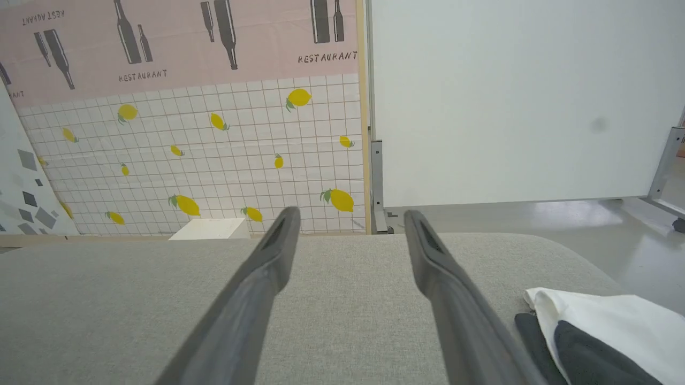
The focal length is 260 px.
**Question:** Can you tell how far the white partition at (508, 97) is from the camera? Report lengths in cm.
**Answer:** Depth: 91.6 centimeters.

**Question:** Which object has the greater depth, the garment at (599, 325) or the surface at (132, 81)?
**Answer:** The surface at (132, 81) is further.

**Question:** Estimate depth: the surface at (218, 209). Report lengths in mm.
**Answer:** About 1002 millimeters.

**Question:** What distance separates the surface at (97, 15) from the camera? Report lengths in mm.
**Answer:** Around 759 millimeters.

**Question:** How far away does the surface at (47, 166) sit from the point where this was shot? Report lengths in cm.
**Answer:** About 98.9 centimeters.

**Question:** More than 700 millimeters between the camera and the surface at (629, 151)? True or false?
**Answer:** true

